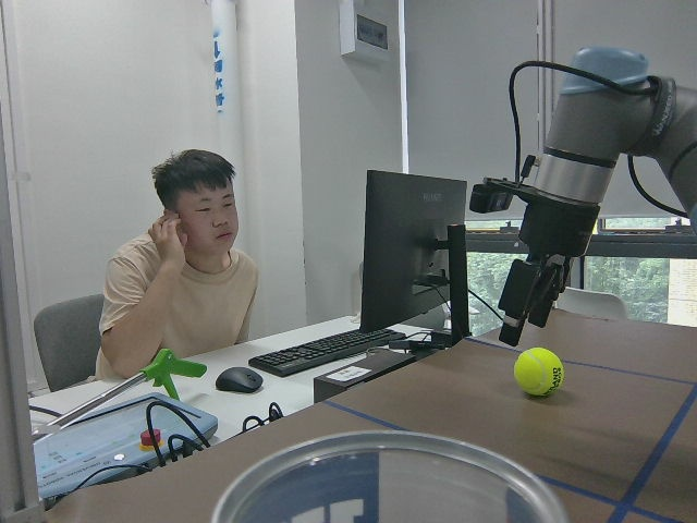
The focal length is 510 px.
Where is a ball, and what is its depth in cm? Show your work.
Location: (538, 371)
Edge pixels: (528, 350), (550, 394)
Apparent span = sqrt((550 - 528)**2 + (394 - 350)**2) = 49 px
True span ~ 6.6 cm
Depth = focal length * true span / apparent span = 510 * 6.6 / 49 = 68.7 cm
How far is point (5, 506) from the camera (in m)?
0.421
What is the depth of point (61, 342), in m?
1.464
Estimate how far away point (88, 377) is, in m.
1.516
